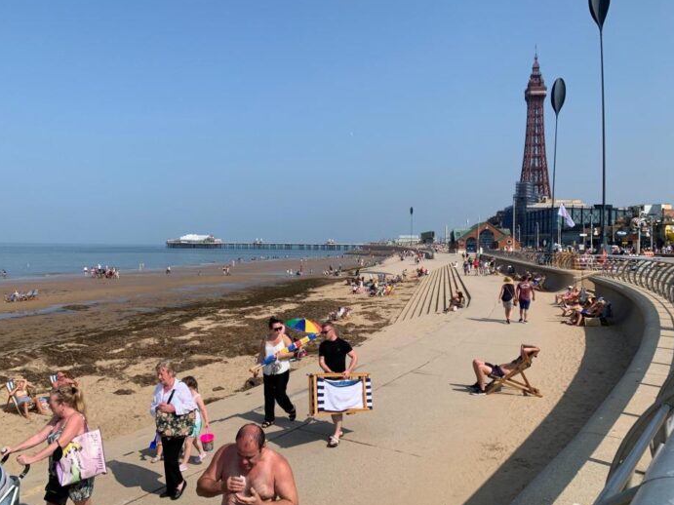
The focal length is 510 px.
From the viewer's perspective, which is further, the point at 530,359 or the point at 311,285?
the point at 311,285

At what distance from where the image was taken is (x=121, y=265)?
78714 mm

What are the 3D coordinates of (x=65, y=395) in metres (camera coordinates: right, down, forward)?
(-2.07, 1.09, 3.84)

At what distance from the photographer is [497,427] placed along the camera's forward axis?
6.30 m

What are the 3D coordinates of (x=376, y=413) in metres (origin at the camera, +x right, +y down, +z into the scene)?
(0.51, 2.14, 6.78)

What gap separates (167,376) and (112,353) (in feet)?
34.7

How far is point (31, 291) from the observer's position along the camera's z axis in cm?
3415

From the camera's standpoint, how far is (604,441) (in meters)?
4.33

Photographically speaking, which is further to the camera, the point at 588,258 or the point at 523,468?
the point at 588,258

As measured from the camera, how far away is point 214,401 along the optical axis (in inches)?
355

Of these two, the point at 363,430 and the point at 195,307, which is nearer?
the point at 363,430

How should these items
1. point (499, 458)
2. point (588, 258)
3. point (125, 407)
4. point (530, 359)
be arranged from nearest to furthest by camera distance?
point (499, 458)
point (530, 359)
point (125, 407)
point (588, 258)

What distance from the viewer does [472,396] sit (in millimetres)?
7514

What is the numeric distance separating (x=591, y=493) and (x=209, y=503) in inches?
123

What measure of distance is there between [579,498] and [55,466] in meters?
3.70

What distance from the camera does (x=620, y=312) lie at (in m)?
13.5

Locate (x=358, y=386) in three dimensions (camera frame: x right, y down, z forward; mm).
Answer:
(243, 1532, 5841)

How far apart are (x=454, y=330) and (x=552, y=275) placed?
15888mm

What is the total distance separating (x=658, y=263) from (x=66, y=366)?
15102 mm

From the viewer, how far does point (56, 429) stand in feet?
12.4

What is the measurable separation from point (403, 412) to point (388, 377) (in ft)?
5.90

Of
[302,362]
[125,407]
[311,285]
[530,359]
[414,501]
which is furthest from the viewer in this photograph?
[311,285]

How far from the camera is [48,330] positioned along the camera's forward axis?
18824mm
